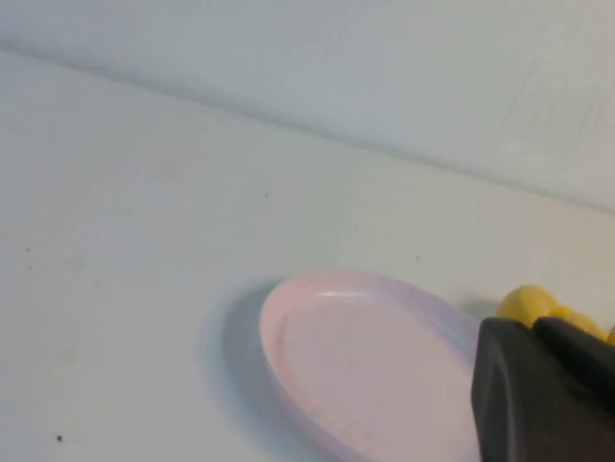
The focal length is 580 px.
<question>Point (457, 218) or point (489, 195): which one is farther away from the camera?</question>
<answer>point (489, 195)</answer>
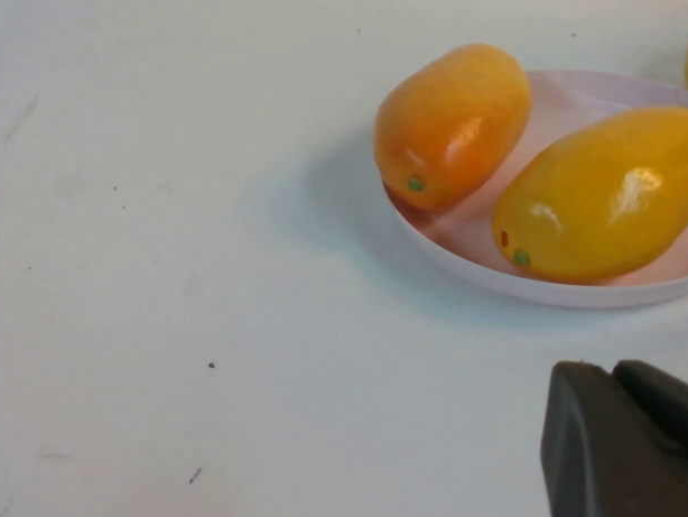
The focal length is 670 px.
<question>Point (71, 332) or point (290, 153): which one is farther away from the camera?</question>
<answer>point (290, 153)</answer>
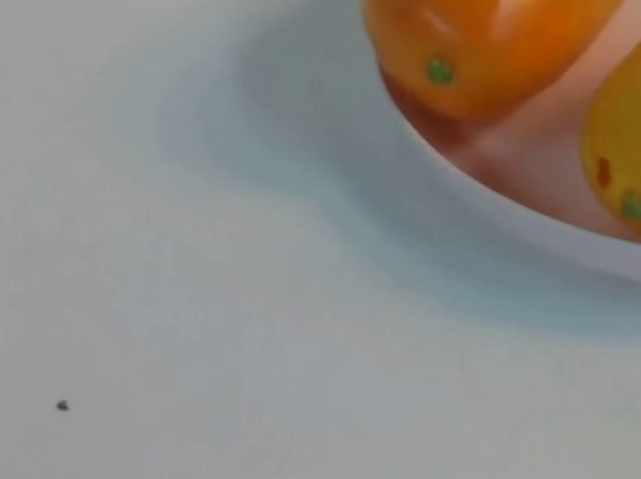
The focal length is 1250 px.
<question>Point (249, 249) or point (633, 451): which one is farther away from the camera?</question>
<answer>point (249, 249)</answer>
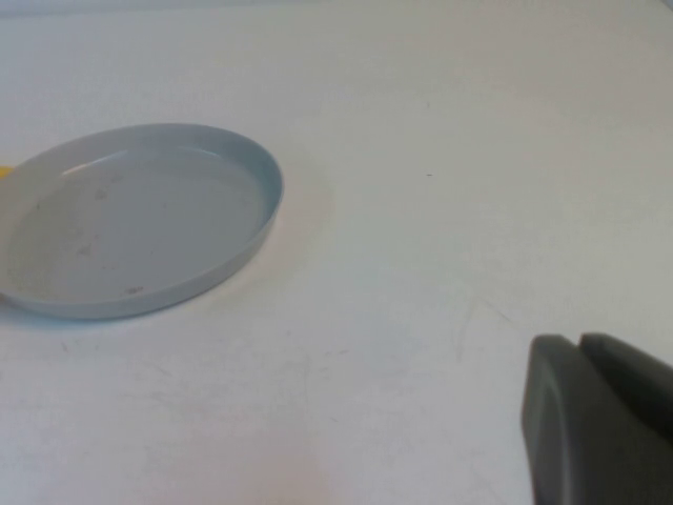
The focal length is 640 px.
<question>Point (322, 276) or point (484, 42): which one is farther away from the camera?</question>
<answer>point (484, 42)</answer>
